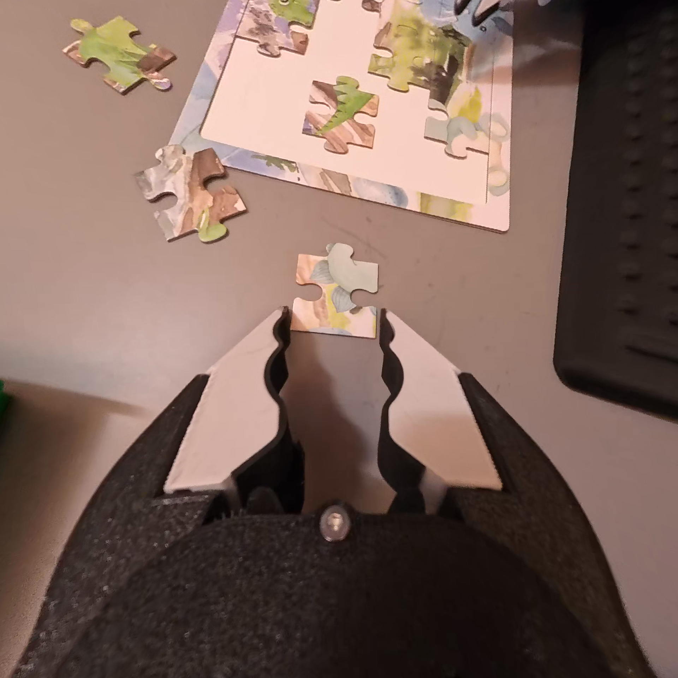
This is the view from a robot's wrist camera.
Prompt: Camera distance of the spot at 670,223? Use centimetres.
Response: Roughly 17.2 centimetres.

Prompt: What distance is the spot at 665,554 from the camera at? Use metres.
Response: 0.148 metres.

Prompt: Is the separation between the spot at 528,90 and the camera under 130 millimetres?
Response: no

